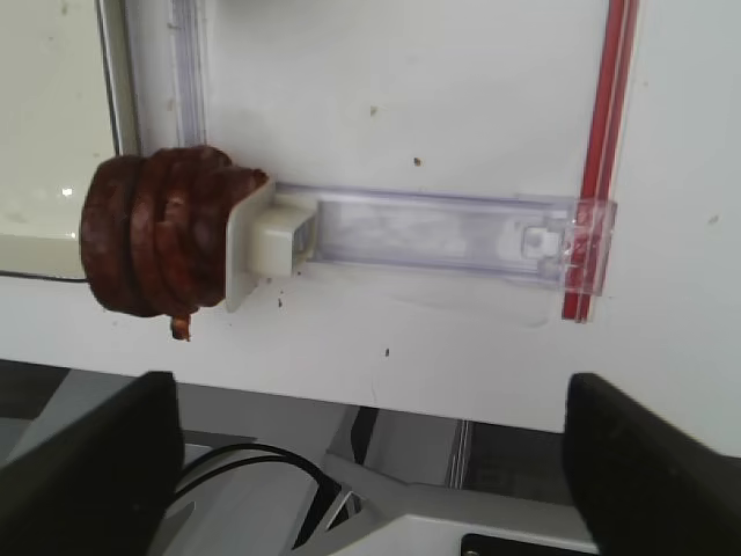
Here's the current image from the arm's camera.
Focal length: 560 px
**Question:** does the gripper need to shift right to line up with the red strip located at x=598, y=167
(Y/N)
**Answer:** Y.

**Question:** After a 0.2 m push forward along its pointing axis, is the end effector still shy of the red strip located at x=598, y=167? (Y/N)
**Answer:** N.

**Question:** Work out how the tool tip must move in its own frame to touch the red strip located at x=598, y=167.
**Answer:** Right: 0.087 m / up: 0.027 m / forward: 0.116 m.

